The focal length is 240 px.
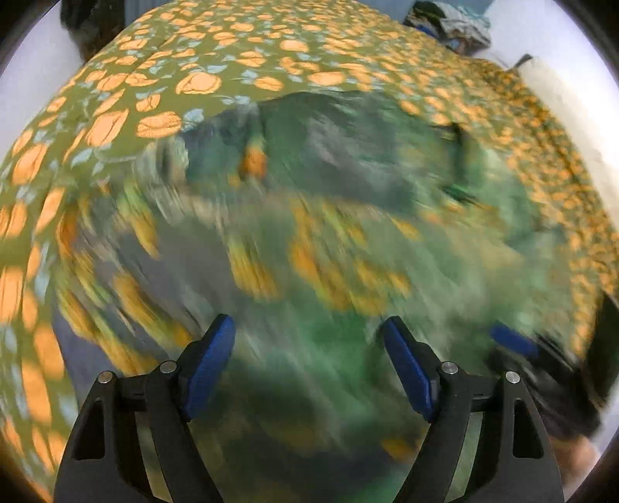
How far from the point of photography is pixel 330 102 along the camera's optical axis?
0.523ft

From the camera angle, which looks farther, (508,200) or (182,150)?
(508,200)

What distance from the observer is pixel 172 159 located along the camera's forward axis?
11.6 centimetres

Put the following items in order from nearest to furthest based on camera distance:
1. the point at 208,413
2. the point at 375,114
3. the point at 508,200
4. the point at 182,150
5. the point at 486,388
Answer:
the point at 486,388 → the point at 208,413 → the point at 182,150 → the point at 375,114 → the point at 508,200

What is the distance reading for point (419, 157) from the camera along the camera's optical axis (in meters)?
0.178

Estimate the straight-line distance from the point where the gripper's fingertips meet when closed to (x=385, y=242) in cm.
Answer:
6.5

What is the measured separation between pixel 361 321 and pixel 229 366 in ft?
0.226

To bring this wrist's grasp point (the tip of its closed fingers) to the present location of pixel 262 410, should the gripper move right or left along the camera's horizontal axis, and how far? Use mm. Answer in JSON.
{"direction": "left", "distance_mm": 20}

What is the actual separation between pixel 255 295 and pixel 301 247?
0.111 ft

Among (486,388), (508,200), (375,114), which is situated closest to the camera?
(486,388)

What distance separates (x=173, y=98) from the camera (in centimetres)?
16.9

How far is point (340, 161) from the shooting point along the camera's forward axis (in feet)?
0.484

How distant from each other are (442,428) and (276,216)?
11.5cm

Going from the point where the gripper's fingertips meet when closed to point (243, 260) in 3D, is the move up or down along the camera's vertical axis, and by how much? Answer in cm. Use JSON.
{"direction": "up", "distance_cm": 3.3}

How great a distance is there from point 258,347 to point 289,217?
6.7 centimetres

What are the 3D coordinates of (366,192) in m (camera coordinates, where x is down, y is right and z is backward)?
(-0.042, 0.040, -0.149)

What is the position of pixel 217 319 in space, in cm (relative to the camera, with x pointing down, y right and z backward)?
(2.8, -3.9, -9.8)

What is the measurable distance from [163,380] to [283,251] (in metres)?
0.080

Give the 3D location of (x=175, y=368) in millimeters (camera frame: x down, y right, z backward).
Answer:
(40, -46, -69)

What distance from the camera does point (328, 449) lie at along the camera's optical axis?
9.0cm

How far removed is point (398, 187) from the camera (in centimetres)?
16.1

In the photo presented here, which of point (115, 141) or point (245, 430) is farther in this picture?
point (115, 141)

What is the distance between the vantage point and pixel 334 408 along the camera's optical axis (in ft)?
0.329

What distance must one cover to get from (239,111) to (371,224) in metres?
0.118

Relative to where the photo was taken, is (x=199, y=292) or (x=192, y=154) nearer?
(x=199, y=292)

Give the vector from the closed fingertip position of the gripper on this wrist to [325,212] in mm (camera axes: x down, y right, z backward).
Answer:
(-59, 11, -2)

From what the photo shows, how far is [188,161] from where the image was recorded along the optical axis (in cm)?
11.8
